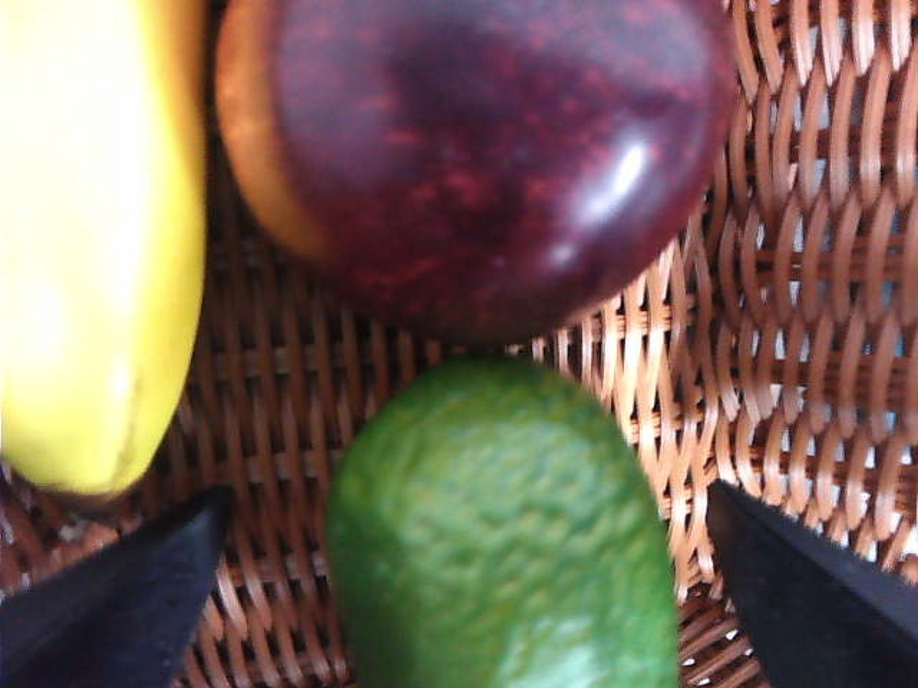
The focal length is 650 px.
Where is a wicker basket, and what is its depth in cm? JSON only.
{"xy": [753, 361], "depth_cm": 13.3}
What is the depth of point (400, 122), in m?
0.069
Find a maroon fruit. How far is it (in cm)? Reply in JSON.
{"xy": [479, 164], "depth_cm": 6.9}
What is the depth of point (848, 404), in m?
0.117
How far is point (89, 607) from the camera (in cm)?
8.4
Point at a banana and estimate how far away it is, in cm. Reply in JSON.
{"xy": [101, 75], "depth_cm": 8.1}
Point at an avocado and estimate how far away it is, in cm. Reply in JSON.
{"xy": [498, 555], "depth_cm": 8.9}
